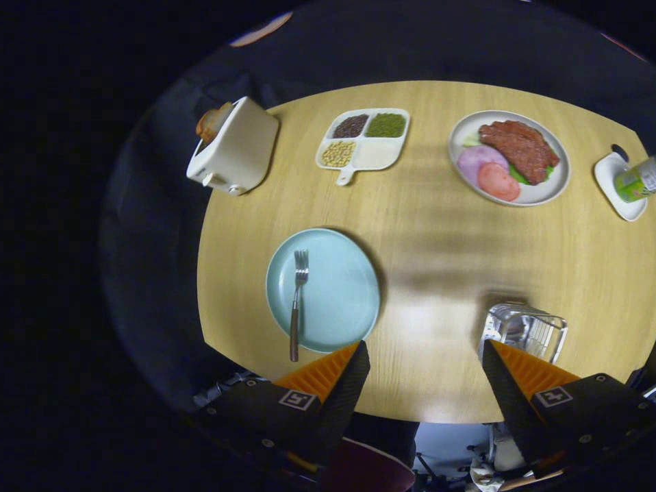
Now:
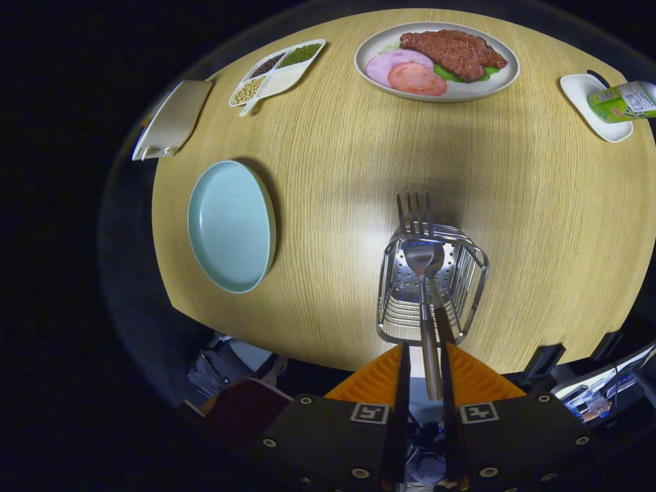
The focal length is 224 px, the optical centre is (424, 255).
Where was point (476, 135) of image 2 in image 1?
[541, 233]
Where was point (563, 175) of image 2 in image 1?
[598, 257]
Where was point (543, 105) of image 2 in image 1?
[582, 201]
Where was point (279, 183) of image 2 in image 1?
[382, 263]
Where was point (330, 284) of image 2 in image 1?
[421, 353]
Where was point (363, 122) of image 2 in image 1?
[459, 219]
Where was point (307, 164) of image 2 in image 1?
[411, 250]
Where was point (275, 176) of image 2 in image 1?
[378, 256]
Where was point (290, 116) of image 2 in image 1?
[389, 201]
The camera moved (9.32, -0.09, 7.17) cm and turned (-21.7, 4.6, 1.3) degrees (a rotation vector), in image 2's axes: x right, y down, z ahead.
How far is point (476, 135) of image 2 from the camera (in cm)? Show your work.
Match in image 1: (541, 233)
Lens distortion: too large to triangulate
Depth by eye ≈ 21.6 cm
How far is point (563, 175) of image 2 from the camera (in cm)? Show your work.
Match in image 1: (598, 257)
Lens distortion: too large to triangulate
Depth by eye ≈ 22.9 cm
